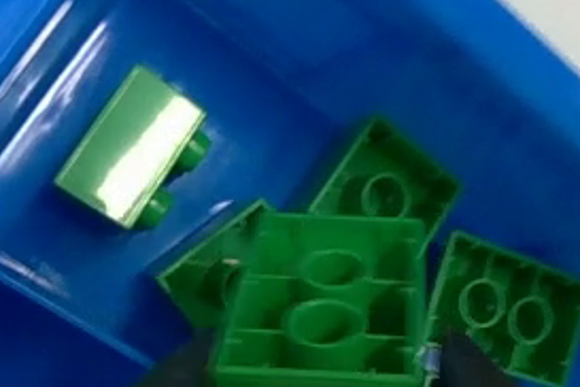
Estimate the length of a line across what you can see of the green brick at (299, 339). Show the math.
Real size ≈ 3.2 cm
Opposite edges: (220, 336), (422, 346)
Size in the image = sqrt((422 - 220)^2 + (346 - 336)^2) = 202 px
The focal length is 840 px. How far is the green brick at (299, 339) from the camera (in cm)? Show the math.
Distance = focal length * real size / size in the image = 840 * 3.2 / 202 = 13.3 cm
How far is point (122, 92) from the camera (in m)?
0.177
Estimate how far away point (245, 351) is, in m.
0.132
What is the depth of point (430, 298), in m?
0.218
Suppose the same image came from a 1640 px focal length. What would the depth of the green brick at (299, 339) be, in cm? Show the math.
Distance = focal length * real size / size in the image = 1640 * 3.2 / 202 = 26.0 cm
